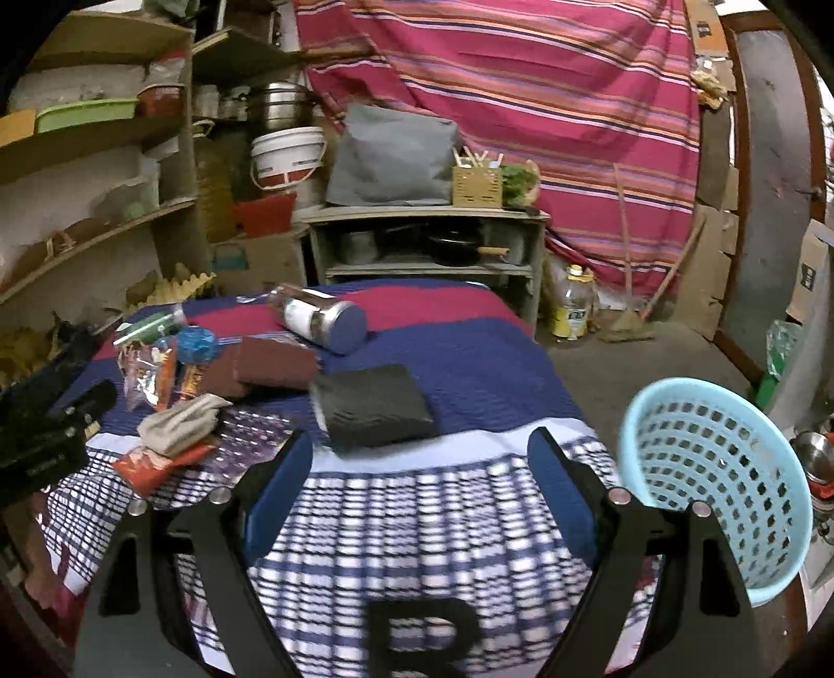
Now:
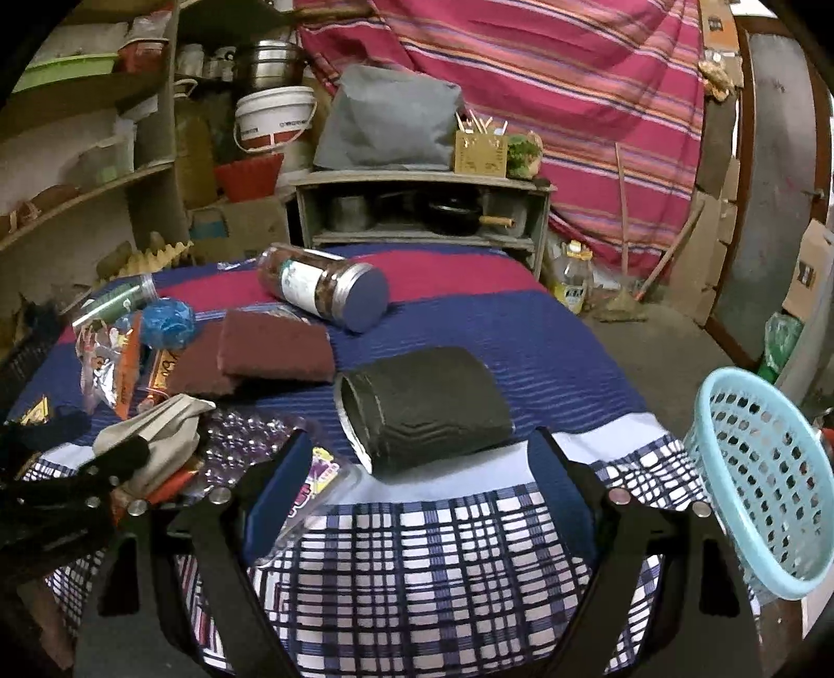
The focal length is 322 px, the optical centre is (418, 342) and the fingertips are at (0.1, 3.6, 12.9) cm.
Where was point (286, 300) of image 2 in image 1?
[290, 329]
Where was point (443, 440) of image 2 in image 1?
[377, 427]
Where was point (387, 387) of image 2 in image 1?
[343, 390]
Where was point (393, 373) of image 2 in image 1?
[344, 380]
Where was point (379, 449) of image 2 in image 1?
[330, 428]
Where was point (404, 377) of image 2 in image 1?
[351, 383]
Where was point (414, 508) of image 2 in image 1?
[358, 476]
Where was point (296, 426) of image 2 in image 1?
[286, 419]
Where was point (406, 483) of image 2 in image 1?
[356, 459]
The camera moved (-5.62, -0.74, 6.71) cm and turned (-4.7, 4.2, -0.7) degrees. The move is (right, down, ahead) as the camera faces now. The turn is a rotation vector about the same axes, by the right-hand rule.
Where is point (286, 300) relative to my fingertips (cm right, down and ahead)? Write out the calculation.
Same point in image 1: (290, 329)
Lens distortion: small
Without the rotation = (290, 329) rotated by (4.7, -4.2, 0.7) degrees = (261, 300)
Parallax in x = 261 − 286 = -25 px
Pixels from centre = 261 − 418 = -157 px
Depth = (focal length × move right − pixels from centre × move ahead) / parallax = (322 × (-5.62) − (-157) × 6.71) / (-25) = (-1809.64 − (-1053.47)) / (-25) = -756.17 / (-25) = 30.2 cm
Right of the camera ≈ -13.2 cm
Down from the camera ≈ -4.2 cm
From the fingertips = (right, down, depth) − fingertips = (-13.2, -4.2, 30.2) − (0.1, 3.6, 12.9) = (-13.3, -7.8, 17.3) cm
Would closing now pinch that exact spot? no
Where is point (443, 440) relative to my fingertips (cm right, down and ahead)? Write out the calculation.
Same point in image 1: (377, 427)
Lens distortion: small
Without the rotation = (377, 427) rotated by (4.7, -4.2, 0.7) degrees = (353, 399)
Parallax in x = 353 − 443 = -90 px
Pixels from centre = 353 − 418 = -65 px
Depth = (focal length × move right − pixels from centre × move ahead) / parallax = (322 × (-5.62) − (-65) × 6.71) / (-90) = (-1809.64 − (-436.15)) / (-90) = -1373.49 / (-90) = 15.3 cm
Right of the camera ≈ 1.2 cm
Down from the camera ≈ 4.8 cm
From the fingertips = (right, down, depth) − fingertips = (1.2, 4.8, 15.3) − (0.1, 3.6, 12.9) = (1.1, 1.2, 2.4) cm
Would closing now pinch that exact spot? no
